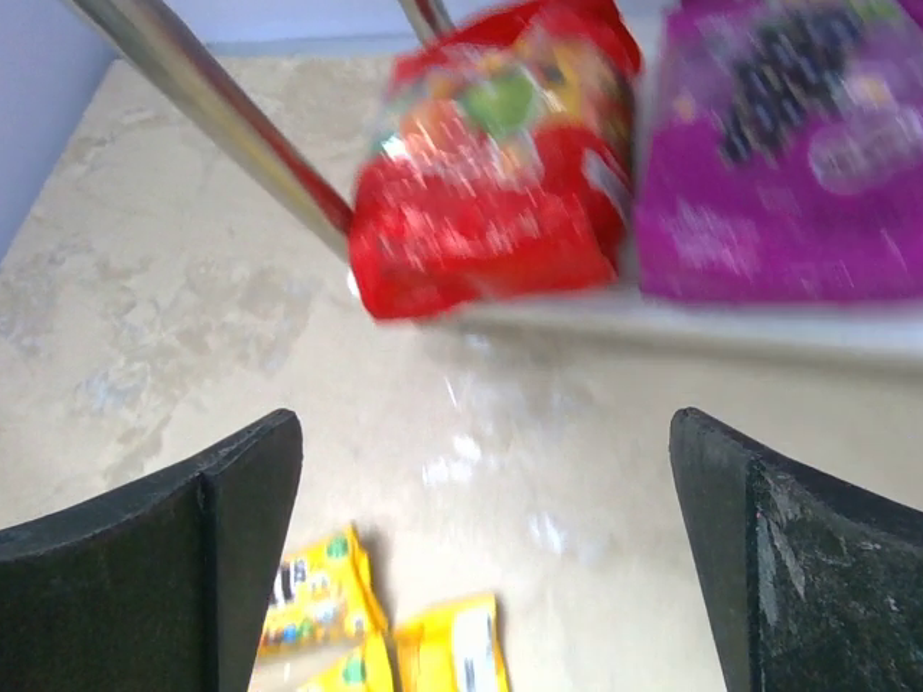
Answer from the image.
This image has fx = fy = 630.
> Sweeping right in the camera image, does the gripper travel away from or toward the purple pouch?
toward
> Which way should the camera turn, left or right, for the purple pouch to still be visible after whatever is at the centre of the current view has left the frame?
right
